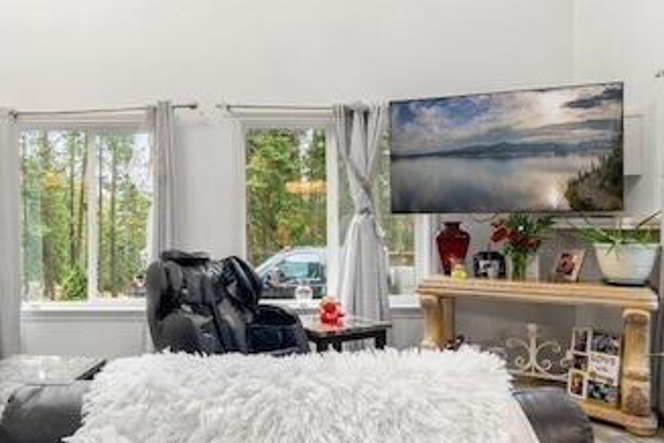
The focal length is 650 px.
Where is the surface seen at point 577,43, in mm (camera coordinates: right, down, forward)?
(1794, -1344, 5303)

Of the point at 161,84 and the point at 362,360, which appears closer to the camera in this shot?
the point at 362,360

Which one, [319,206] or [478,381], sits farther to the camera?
[319,206]

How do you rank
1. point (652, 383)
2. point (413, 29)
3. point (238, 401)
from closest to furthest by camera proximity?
point (238, 401) → point (652, 383) → point (413, 29)

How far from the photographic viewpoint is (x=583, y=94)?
4381mm

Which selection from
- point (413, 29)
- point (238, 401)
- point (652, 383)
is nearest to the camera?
point (238, 401)

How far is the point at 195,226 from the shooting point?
4856mm

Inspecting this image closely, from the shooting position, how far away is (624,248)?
168 inches

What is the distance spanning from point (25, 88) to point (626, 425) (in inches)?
177

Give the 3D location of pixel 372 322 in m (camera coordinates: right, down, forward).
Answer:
(0.25, 0.68, 4.58)

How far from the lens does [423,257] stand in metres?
5.29

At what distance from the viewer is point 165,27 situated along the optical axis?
4746 millimetres

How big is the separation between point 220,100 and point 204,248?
1128 millimetres

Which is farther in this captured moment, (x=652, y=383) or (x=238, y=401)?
(x=652, y=383)

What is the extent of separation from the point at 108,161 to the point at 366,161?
1957 millimetres

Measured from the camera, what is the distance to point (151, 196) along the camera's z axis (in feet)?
15.9

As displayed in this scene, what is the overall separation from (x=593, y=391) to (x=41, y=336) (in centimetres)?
374

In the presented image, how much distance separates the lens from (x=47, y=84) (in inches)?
181

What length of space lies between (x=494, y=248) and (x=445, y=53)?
1.51 metres

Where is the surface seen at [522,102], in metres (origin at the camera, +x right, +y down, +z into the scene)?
(1.21, -0.78, 4.57)

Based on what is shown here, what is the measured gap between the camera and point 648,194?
184 inches

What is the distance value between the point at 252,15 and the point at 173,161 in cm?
126

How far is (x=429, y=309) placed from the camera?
190 inches
